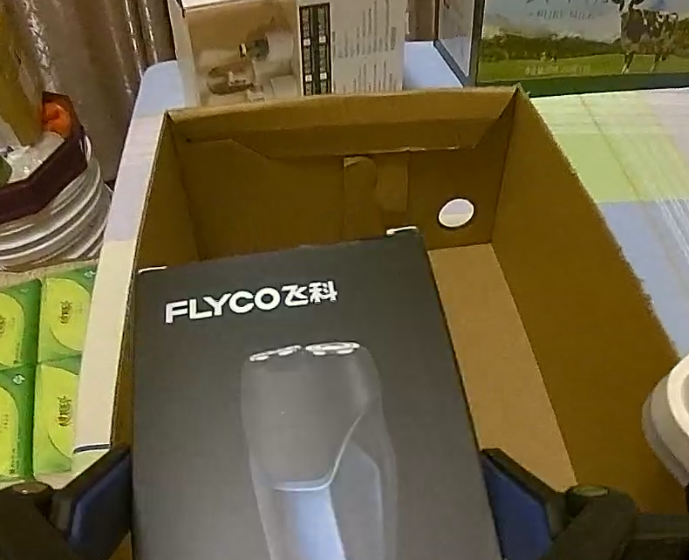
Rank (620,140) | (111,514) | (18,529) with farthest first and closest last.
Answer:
(620,140)
(111,514)
(18,529)

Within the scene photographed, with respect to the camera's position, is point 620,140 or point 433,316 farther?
point 620,140

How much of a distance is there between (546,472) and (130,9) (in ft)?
4.55

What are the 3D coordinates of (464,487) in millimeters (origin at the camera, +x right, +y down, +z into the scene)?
(25, 42, 126)

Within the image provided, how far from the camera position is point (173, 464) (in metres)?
0.13

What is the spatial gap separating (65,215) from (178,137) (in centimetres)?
71.9

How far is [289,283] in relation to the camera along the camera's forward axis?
157 millimetres

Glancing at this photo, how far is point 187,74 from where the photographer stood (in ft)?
1.69

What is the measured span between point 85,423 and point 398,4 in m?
0.39

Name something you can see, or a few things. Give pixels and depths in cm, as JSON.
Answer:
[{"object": "black FLYCO shaver box", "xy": [306, 427], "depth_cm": 13.5}, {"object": "white carton", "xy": [293, 17], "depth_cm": 47.8}, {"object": "open cardboard box", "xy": [563, 235], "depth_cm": 32.7}]

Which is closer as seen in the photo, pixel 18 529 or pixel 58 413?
pixel 18 529

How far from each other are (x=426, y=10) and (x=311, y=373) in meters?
1.53

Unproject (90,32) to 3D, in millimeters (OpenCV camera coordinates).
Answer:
(-600, -597, 1397)

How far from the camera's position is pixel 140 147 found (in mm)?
540

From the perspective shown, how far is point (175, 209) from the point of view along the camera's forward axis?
1.179 feet

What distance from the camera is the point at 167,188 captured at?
34.2cm

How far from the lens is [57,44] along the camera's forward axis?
1.39m

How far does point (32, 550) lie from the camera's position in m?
0.08
